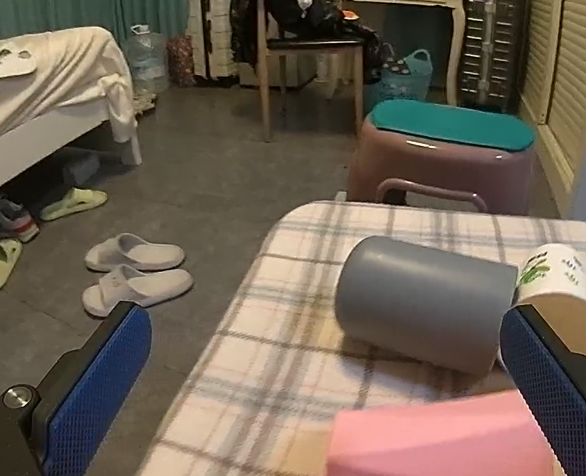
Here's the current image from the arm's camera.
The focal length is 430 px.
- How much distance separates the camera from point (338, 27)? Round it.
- 160 cm or so.
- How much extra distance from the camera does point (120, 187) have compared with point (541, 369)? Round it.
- About 147 cm further away.
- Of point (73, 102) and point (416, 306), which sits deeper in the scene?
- Point (73, 102), by depth.
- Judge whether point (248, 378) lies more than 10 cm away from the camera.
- yes
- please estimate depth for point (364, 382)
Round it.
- About 25 cm from the camera.
